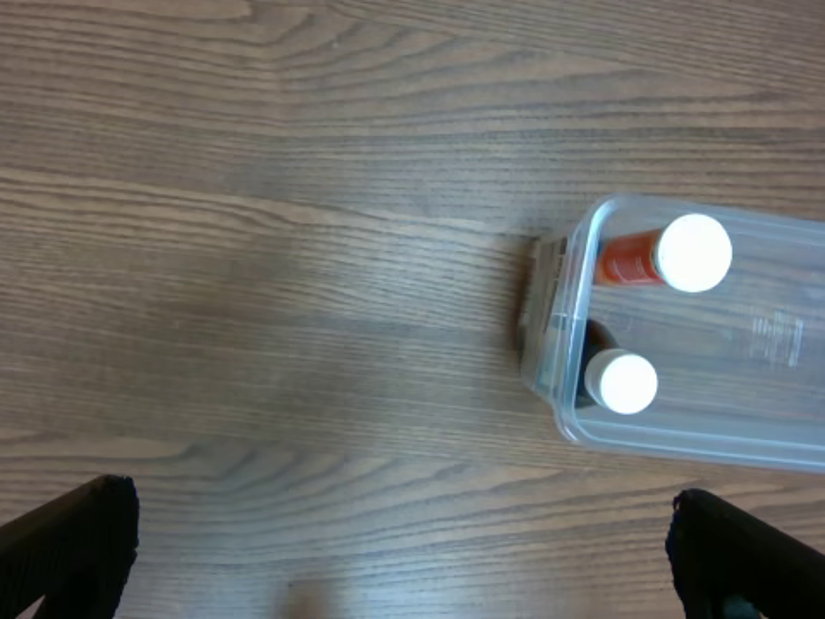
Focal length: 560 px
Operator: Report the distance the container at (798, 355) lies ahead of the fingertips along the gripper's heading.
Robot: 28.4 cm
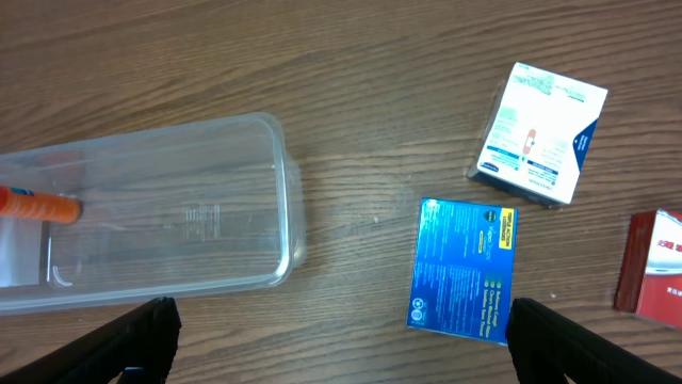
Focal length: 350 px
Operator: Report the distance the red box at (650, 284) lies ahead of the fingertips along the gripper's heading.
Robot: 14.5 cm
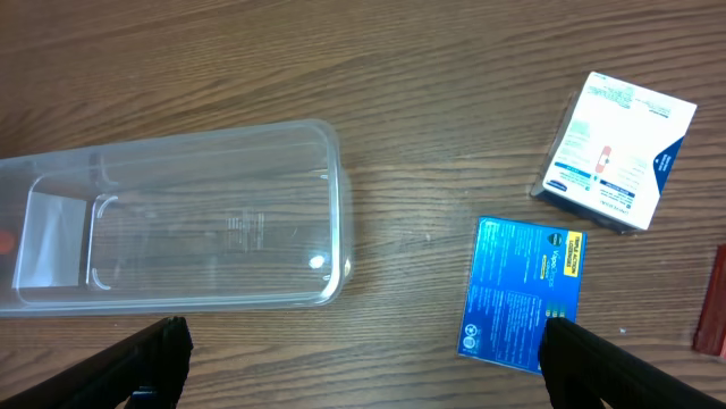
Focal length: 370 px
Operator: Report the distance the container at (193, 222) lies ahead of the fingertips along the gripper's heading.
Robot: 26.8 cm
